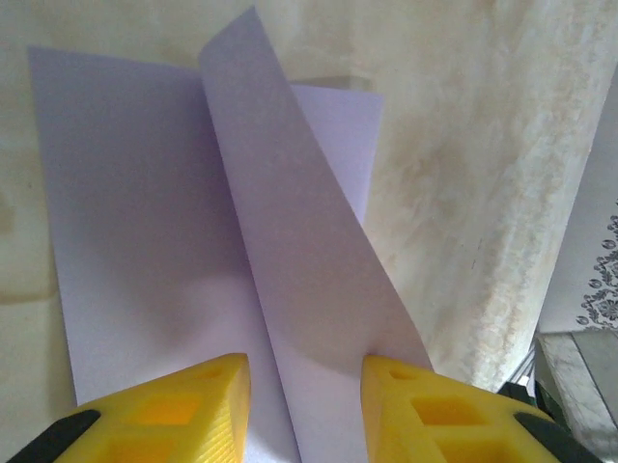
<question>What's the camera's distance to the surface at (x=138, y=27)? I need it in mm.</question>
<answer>Somewhere near 73 mm.</answer>
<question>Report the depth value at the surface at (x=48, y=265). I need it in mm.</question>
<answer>Close to 73 mm.</answer>
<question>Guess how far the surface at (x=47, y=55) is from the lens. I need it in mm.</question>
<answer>Somewhere near 64 mm.</answer>
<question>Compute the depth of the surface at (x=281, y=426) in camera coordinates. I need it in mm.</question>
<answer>Around 145 mm.</answer>
